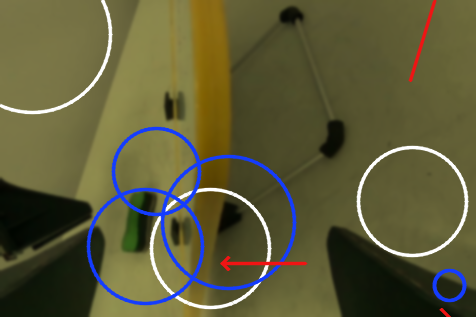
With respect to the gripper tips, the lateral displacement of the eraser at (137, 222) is 9 cm to the left.
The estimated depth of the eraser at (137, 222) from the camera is 45 cm.
